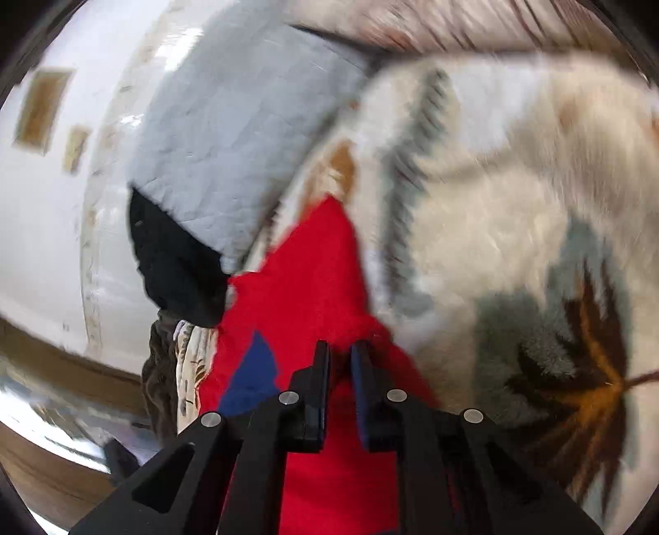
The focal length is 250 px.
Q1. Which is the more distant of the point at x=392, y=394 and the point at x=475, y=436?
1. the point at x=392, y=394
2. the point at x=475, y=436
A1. 1

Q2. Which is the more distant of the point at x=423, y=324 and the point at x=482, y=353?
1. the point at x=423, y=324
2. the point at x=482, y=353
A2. 1

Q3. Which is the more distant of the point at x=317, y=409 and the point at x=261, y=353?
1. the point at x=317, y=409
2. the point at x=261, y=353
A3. 2

